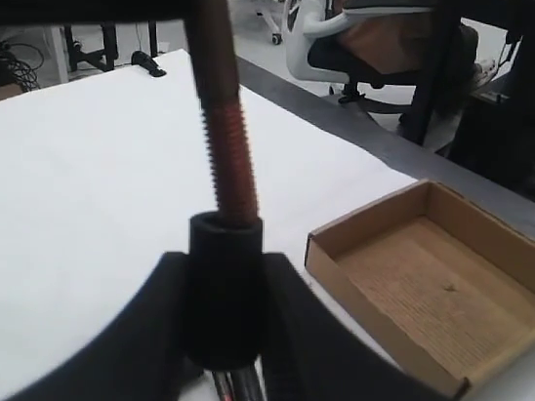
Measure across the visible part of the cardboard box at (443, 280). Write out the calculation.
Physical span ≈ 15.9 cm
Edges: (370, 204), (517, 356)
Apparent span = √((517 - 370)² + (356 - 204)²) = 211 px
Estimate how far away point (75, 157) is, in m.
0.557
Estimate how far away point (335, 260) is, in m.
0.429
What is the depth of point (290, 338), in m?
0.082
